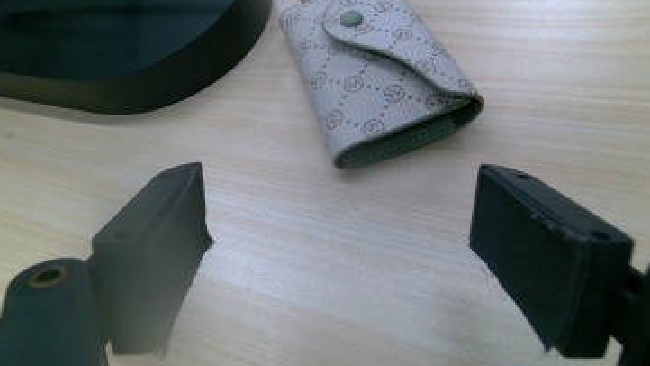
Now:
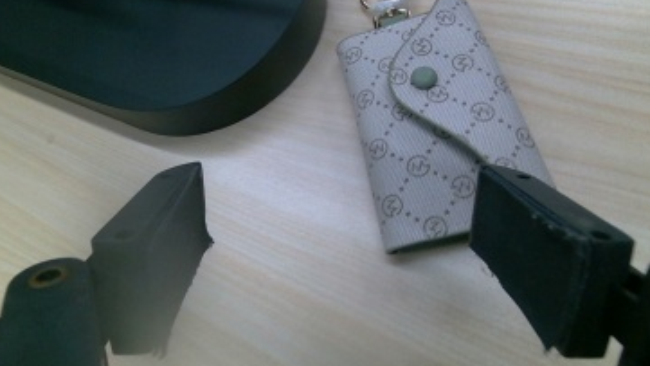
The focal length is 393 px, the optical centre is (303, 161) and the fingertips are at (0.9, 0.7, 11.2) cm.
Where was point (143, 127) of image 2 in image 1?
[99, 110]
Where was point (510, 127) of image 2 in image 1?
[427, 42]
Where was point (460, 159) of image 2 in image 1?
[388, 73]
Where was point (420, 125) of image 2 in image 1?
[352, 55]
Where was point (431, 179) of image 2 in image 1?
[365, 92]
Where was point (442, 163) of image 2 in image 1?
[373, 78]
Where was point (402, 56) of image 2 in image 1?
[332, 8]
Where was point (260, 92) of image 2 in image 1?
[212, 62]
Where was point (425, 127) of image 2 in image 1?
[357, 56]
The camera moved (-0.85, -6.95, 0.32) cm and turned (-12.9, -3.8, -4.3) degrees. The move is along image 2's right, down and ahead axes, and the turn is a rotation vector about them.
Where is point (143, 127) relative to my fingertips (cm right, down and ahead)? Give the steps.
Match in image 1: (99, 110)
Lens distortion: small
With the camera's turn undone = (99, 110) rotated by (12.9, 3.8, 4.3) degrees = (128, 4)
Shift in y = 4 - 127 = -123 px
Pixels from centre = 4 - 161 = -157 px
Depth = (focal length × move down - pixels from centre × move ahead) / shift = (393 × (-6.95) - (-157) × 0.32) / (-123) = (-2731.35 - (-50.24)) / (-123) = -2681.11 / (-123) = 21.8 cm
Right of the camera = (x - centre x) × depth / focal length = (143 - 303) × 21.8 / 393 = -8.9 cm
Down from the camera = (y - centre y) × depth / focal length = (127 - 161) × 21.8 / 393 = -1.9 cm
From the fingertips = (right, down, depth) - fingertips = (-8.9, -1.9, 21.8) - (0.9, 0.7, 11.2) = (-9.8, -2.6, 10.6) cm
Would the fingertips close on that exact spot? no
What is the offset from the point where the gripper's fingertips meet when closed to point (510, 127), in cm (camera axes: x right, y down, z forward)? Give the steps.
Match in image 1: (427, 42)
Lens distortion: small
With the camera's turn undone = (427, 42) rotated by (12.9, 3.8, 4.3) degrees = (484, -56)
Shift in y = -56 - 127 = -183 px
Pixels from centre = -56 - 161 = -217 px
Depth = (focal length × move down - pixels from centre × move ahead) / shift = (393 × (-6.95) - (-217) × 0.32) / (-183) = (-2731.35 - (-69.44)) / (-183) = -2661.91 / (-183) = 14.5 cm
Right of the camera = (x - centre x) × depth / focal length = (510 - 303) × 14.5 / 393 = 7.6 cm
Down from the camera = (y - centre y) × depth / focal length = (127 - 161) × 14.5 / 393 = -1.3 cm
From the fingertips = (right, down, depth) - fingertips = (7.6, -1.3, 14.5) - (0.9, 0.7, 11.2) = (6.7, -2.0, 3.3) cm
Would the fingertips close on that exact spot? no
